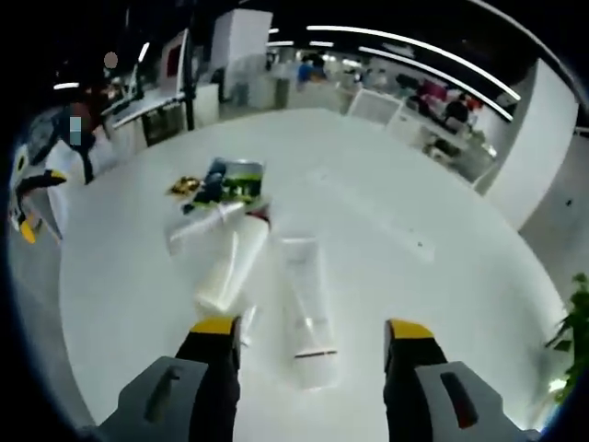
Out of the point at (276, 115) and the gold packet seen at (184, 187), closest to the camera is the gold packet seen at (184, 187).
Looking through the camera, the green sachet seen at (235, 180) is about 13.4 inches away.
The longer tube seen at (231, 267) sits 7.4 inches from the camera.
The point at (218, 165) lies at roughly 14.6 inches from the camera.
